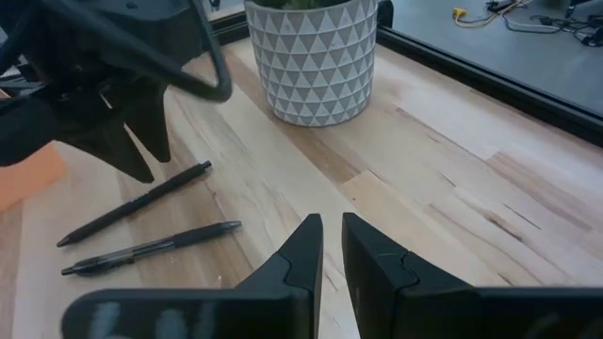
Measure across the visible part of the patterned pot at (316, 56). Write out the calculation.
True size: about 12.3 cm
Edge pixels: (256, 63), (373, 63)
Size in pixels = 373 - 256 = 117 px
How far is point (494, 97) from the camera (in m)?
0.352
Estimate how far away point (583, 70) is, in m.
1.902
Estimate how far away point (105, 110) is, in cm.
19.1
